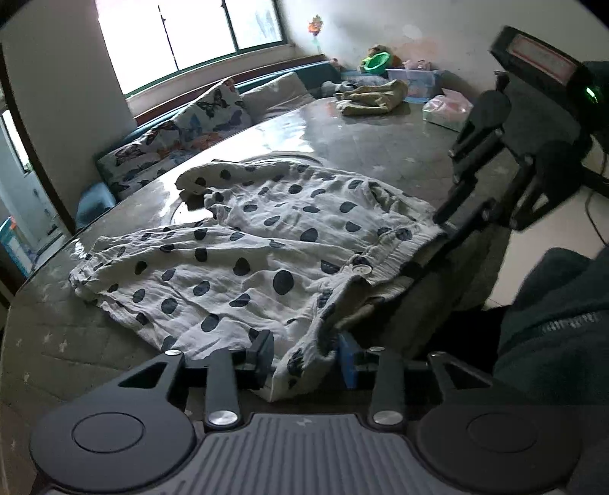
> Figure out whether point [93, 360] or point [86, 244] is nearer the camera.
point [93, 360]
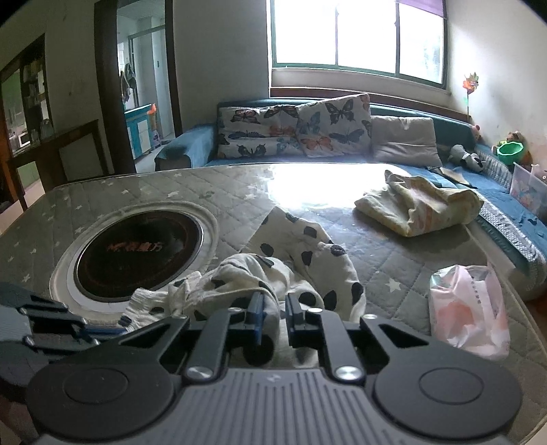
> Figure out whether point [369, 230] or point [362, 133] is nearer the camera.
point [369, 230]
